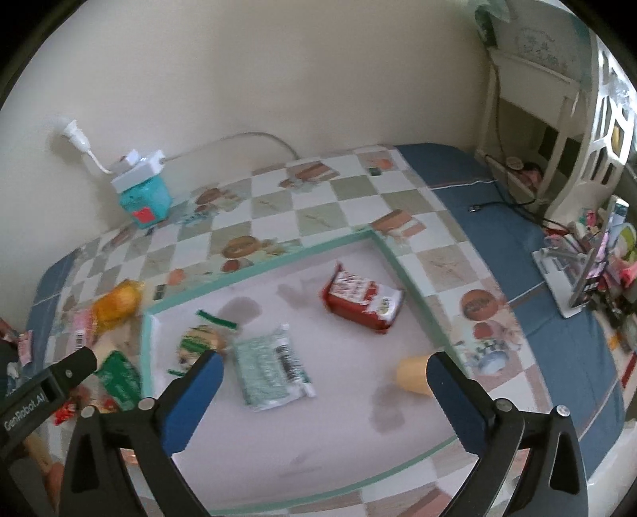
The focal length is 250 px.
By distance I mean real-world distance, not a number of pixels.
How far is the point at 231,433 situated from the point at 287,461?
5.8 cm

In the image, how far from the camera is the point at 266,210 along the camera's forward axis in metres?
0.355

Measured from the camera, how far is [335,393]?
200mm

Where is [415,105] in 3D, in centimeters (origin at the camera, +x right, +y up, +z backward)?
(18.8, 35.9, -38.0)

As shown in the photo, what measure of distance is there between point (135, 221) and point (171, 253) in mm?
154

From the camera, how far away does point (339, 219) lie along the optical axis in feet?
1.069

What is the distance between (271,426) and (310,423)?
0.117 feet

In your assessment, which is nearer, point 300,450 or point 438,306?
point 300,450

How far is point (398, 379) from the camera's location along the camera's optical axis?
188 mm

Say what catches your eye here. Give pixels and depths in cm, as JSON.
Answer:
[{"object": "pale green packet", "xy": [271, 366], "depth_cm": 19.2}, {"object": "round green-wrapped cake", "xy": [199, 342], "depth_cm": 21.5}, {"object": "orange cup snack", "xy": [414, 374], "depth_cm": 18.1}, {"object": "red packet", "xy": [360, 304], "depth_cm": 22.0}]

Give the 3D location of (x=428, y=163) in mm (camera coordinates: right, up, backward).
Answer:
(204, 228, -404)

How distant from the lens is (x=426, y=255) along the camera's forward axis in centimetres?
28.0

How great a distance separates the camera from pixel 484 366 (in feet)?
0.643

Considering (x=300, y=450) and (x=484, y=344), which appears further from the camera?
(x=484, y=344)

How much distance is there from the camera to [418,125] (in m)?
0.421

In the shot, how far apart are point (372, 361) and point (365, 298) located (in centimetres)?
5.9

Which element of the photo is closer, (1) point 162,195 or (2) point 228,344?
(2) point 228,344

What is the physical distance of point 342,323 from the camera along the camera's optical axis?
23.9 centimetres
